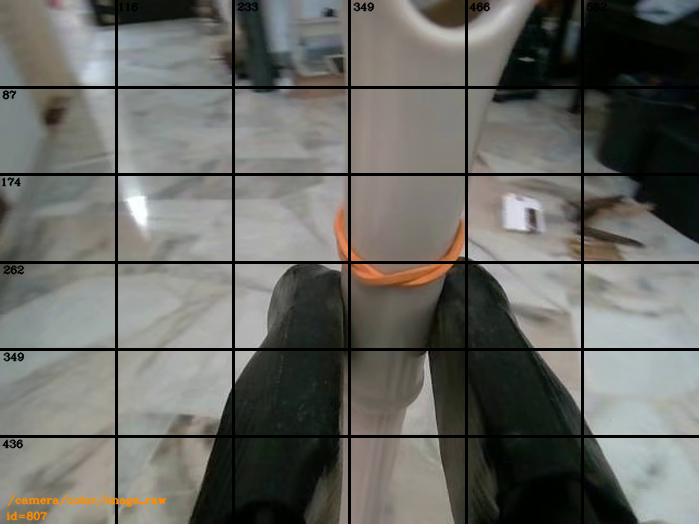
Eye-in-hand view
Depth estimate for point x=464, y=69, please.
Approx. 8.0cm.
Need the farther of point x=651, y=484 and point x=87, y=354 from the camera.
Point x=87, y=354.
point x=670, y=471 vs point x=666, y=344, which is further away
Point x=666, y=344.
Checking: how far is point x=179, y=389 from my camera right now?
Approx. 93.4cm.
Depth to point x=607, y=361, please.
Approx. 97.2cm.
